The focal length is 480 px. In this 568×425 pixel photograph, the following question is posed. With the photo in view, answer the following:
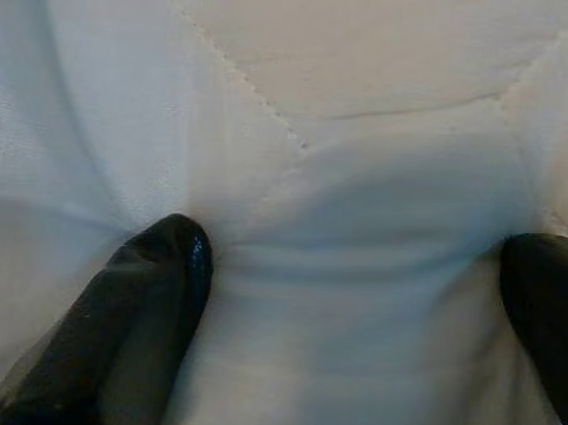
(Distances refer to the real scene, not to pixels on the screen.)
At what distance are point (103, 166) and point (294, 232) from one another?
40 millimetres

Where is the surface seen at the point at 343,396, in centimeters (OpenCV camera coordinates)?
(1.1, 3.5, 9.1)

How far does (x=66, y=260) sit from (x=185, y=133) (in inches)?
1.36

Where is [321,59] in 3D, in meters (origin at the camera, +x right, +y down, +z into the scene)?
(0.007, -0.028, 0.086)

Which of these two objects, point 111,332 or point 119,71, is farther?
point 119,71

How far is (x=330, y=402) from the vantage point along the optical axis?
0.091m

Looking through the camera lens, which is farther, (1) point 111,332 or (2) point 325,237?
(2) point 325,237

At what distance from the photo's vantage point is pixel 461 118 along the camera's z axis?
0.277ft

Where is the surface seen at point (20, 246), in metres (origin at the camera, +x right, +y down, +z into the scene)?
(-0.049, 0.006, 0.094)

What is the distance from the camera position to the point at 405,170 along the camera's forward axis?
0.086 m

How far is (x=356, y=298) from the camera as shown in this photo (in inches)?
3.62

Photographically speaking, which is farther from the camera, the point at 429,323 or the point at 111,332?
the point at 429,323

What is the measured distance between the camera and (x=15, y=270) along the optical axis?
0.093m

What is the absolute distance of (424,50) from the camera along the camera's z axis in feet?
0.272

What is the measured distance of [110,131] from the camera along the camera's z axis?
94mm

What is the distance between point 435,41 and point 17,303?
90 millimetres

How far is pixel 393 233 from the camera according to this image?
3.52 inches

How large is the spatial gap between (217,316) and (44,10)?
0.212ft

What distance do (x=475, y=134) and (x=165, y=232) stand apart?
5.8 centimetres

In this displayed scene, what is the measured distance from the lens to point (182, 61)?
9.0 centimetres

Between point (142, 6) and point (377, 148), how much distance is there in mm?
49
